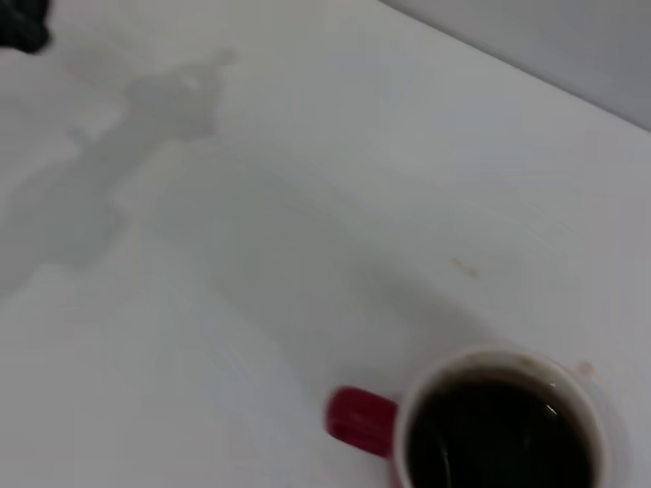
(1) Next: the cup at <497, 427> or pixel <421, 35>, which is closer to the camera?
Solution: The cup at <497, 427>.
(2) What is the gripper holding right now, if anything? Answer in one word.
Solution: Nothing
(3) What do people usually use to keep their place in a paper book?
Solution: A bookmark
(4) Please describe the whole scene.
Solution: A mug with a red handle and a pale rim sits on a white surface, filled with a dark liquid. Soft grey shadows fall across the surface, and a bit of something black shows in the top left corner. The picture is slightly blurry.
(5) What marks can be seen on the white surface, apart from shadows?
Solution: Small brownish stains
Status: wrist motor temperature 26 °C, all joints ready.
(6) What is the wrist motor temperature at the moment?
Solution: The wrist motor temperature is 26 °C.
